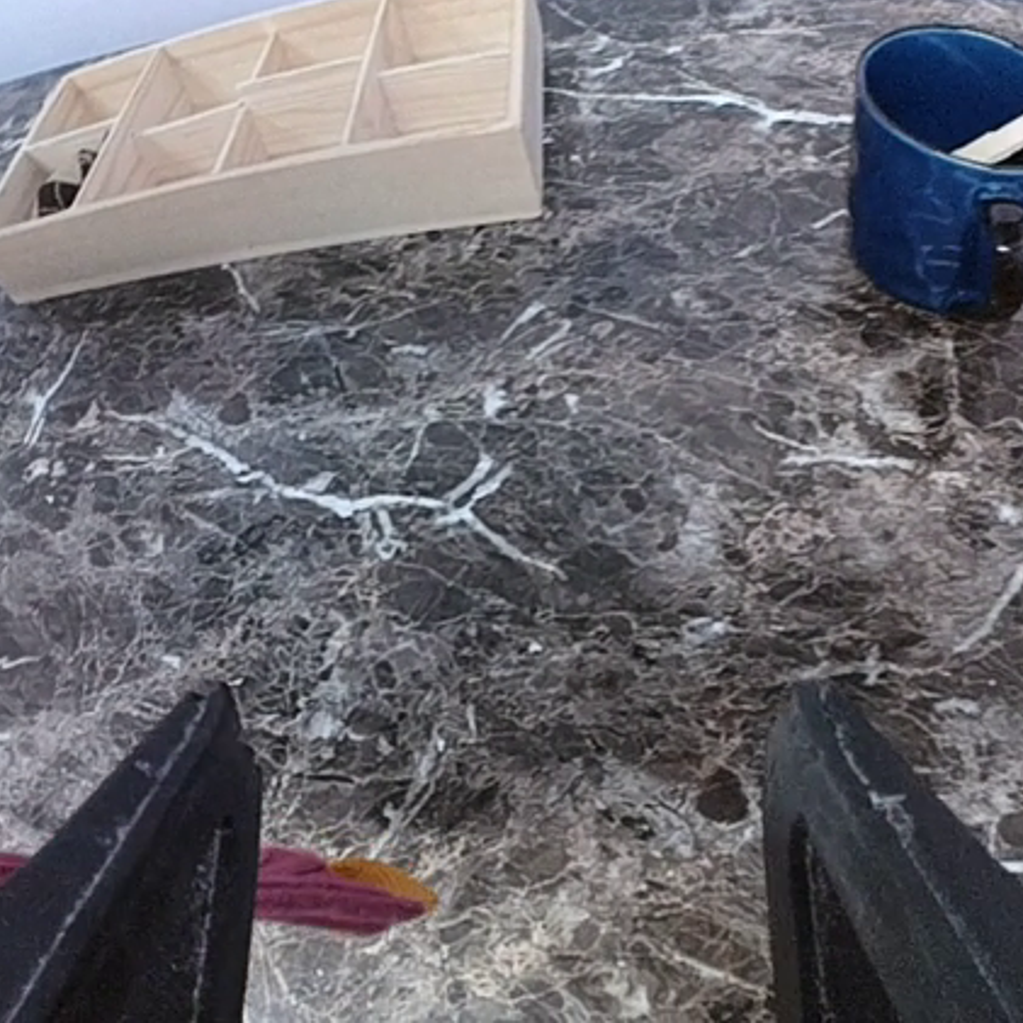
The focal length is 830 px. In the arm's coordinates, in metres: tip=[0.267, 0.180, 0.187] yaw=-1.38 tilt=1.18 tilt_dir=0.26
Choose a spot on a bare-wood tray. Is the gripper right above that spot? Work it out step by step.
Bare-wood tray: at (375, 112)
Where the gripper would land: (611, 855)
Gap right in the image: about -0.093 m
Gap up in the image: about 0.322 m
Image right, in the arm's axes = (cos(yaw), sin(yaw)) = (cos(-1.38), sin(-1.38)) = (0.190, -0.982)
Image up, in the arm's axes = (-sin(yaw), cos(yaw)) = (0.982, 0.190)
Move = gap right * image right + gap up * image up = -0.093 * (0.190, -0.982) + 0.322 * (0.982, 0.190) = (0.299, 0.153) m
Target = tip + move = (0.267, 0.180) + (0.299, 0.153) = (0.566, 0.333) m
Distance to move = sqrt(0.299^2 + 0.153^2) = 0.336 m
Lined up (within 0.02 m)? 0.336 >= 0.02, so no
